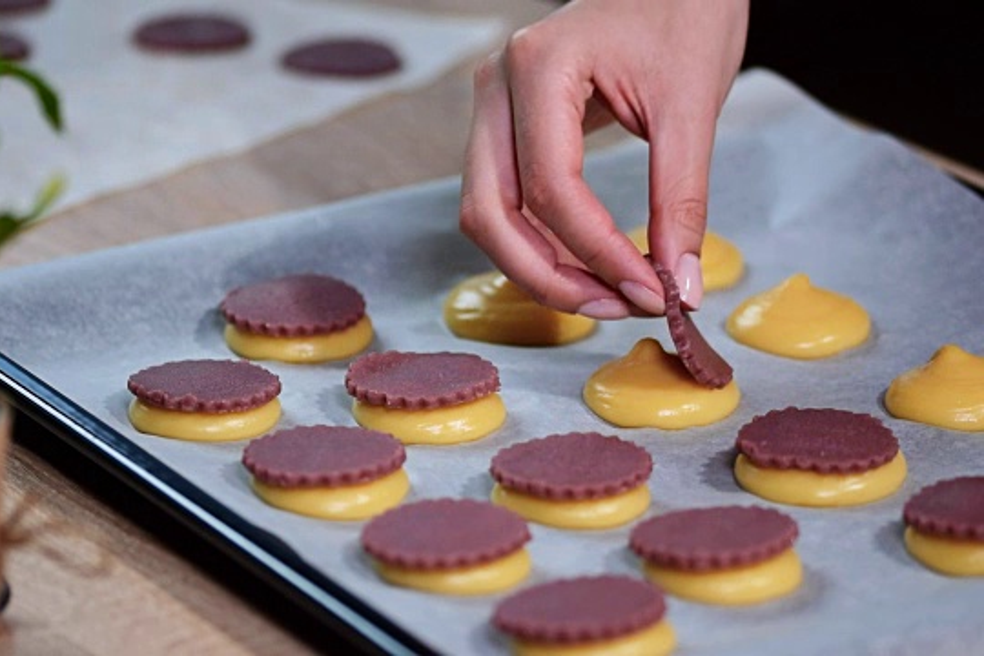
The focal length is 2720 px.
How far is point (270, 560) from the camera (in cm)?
76.7
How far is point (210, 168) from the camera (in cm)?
114.6
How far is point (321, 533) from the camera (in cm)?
80.2
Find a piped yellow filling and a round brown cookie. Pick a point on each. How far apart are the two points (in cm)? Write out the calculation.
Piped yellow filling: pixel (820, 483), depth ~ 83.6 cm
Round brown cookie: pixel (713, 538), depth ~ 77.7 cm
Offset in the image plane ~ 4.2 cm
Depth offset = 83.6 - 77.7 = 5.9 cm
Total distance = sqrt(offset in the image plane**2 + depth offset**2) = sqrt(4.2**2 + 5.9**2) = 7.2 cm
